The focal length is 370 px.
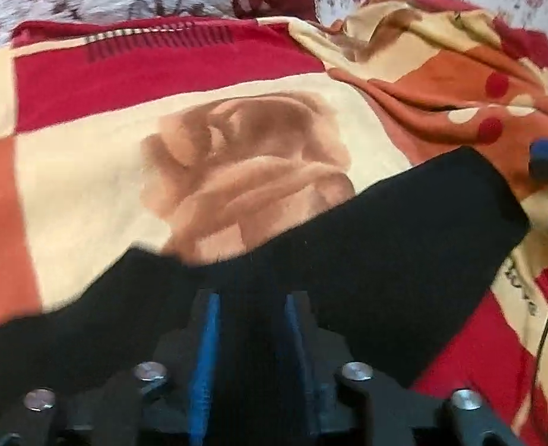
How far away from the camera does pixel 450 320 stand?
0.218m

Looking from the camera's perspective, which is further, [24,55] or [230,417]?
[24,55]

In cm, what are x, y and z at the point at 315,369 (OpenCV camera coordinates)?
(1.0, 3.4, 8.1)

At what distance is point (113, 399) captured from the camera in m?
0.064

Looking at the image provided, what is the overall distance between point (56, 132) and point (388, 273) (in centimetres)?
24.7

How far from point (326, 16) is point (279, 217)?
0.418 meters

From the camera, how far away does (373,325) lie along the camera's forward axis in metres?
0.199

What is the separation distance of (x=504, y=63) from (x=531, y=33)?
0.240ft

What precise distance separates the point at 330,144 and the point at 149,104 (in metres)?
0.151

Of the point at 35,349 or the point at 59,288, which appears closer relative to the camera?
the point at 35,349

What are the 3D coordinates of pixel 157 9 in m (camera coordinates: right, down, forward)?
(-0.133, -0.252, 0.361)

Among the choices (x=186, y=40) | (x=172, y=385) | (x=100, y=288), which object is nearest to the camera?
(x=172, y=385)

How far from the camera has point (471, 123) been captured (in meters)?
0.320

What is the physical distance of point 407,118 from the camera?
35.3cm

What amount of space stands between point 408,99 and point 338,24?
0.545ft

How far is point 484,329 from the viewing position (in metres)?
0.244

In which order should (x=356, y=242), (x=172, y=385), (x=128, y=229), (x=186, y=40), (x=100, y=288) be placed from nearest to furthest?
(x=172, y=385)
(x=100, y=288)
(x=128, y=229)
(x=356, y=242)
(x=186, y=40)

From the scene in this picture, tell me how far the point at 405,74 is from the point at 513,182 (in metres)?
0.181

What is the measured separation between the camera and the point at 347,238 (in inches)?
9.11

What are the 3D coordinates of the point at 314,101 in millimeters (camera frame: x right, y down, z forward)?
(36, -107, 309)

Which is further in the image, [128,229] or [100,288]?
[128,229]

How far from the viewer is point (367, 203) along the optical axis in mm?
254

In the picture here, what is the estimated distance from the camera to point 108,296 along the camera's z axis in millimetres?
165
